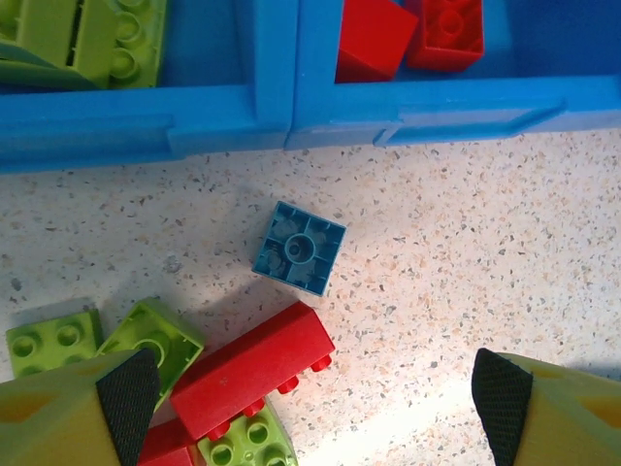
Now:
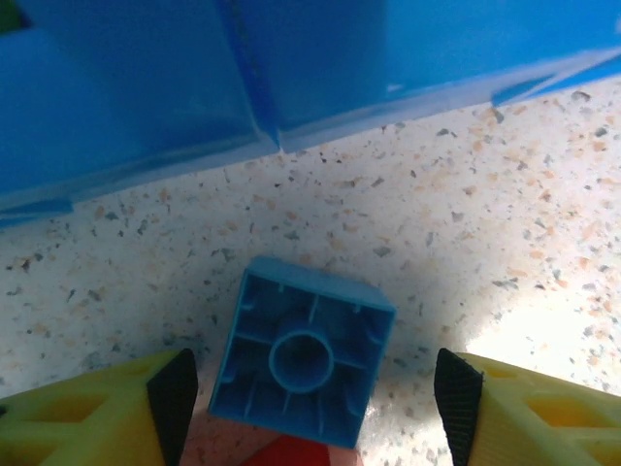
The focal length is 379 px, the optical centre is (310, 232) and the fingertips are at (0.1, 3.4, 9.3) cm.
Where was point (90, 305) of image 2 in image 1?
[175, 228]
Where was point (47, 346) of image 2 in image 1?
[145, 249]
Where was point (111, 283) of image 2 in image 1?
[189, 217]
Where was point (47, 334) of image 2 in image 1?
[146, 242]
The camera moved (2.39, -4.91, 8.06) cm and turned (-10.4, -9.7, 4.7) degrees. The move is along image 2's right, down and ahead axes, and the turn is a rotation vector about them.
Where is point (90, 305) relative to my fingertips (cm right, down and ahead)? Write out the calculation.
In image 1: (175, 228)
Lens distortion: small
Corrected for the turn = (175, 228) rotated by (10.4, 9.7, -4.7) degrees = (240, 168)
Disparity in x = 240 − 90 = 150 px
Pixels from centre = 240 − 310 = -70 px
Depth = (focal length × move right − pixels from centre × move ahead) / disparity = (379 × 2.39 − (-70) × 8.06) / 150 = (905.81 − (-564.2)) / 150 = 1470.01 / 150 = 9.8 cm
Right of the camera = (x − centre x) × depth / focal length = (90 − 310) × 9.8 / 379 = -5.7 cm
Down from the camera = (y − centre y) × depth / focal length = (305 − 232) × 9.8 / 379 = 1.9 cm
From the fingertips = (right, down, depth) − fingertips = (-5.7, 1.9, 9.8) − (0.1, 3.4, 9.3) = (-5.8, -1.5, 0.5) cm
Between the fingers? no
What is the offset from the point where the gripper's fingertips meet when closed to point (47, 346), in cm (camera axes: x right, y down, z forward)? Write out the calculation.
In image 1: (145, 249)
Lens distortion: small
Corrected for the turn = (145, 249) rotated by (10.4, 9.7, -4.7) degrees = (215, 191)
Disparity in x = 215 − 47 = 168 px
Pixels from centre = 215 − 310 = -95 px
Depth = (focal length × move right − pixels from centre × move ahead) / disparity = (379 × 2.39 − (-95) × 8.06) / 168 = (905.81 − (-765.7)) / 168 = 1671.51 / 168 = 9.9 cm
Right of the camera = (x − centre x) × depth / focal length = (47 − 310) × 9.9 / 379 = -6.9 cm
Down from the camera = (y − centre y) × depth / focal length = (346 − 232) × 9.9 / 379 = 3.0 cm
From the fingertips = (right, down, depth) − fingertips = (-6.9, 3.0, 9.9) − (0.1, 3.4, 9.3) = (-7.0, -0.4, 0.6) cm
Between the fingers? no
